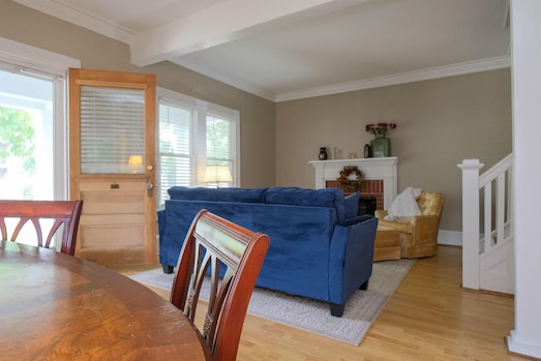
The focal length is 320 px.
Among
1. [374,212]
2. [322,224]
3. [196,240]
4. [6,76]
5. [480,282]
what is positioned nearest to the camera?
[196,240]

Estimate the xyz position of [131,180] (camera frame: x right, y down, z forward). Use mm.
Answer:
(-1510, 2, 3368)

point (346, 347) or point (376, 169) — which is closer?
point (346, 347)

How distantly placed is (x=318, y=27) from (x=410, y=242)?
105 inches

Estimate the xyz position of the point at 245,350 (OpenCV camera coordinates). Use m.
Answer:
(-0.14, 0.95, 1.74)

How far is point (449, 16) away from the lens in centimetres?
335

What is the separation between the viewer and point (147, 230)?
11.1ft

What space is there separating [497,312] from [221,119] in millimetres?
4144

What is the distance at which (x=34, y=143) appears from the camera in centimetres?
412

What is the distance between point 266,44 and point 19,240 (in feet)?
15.0

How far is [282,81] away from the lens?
5.37 m

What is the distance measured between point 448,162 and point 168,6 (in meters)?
4.23

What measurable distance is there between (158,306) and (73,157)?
311 cm

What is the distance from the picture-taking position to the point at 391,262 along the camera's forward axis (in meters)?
3.66

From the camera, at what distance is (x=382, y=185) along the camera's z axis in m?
5.17

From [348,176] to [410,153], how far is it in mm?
991

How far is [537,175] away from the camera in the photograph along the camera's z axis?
178 cm

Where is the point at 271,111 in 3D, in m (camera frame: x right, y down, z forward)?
(0.01, -1.34, 6.18)

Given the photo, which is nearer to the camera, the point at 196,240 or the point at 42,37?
the point at 196,240

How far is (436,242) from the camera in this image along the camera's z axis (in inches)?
158

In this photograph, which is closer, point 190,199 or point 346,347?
point 346,347

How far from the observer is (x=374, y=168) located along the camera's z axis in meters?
5.22

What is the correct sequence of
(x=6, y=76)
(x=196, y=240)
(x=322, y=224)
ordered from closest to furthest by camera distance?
(x=196, y=240), (x=322, y=224), (x=6, y=76)
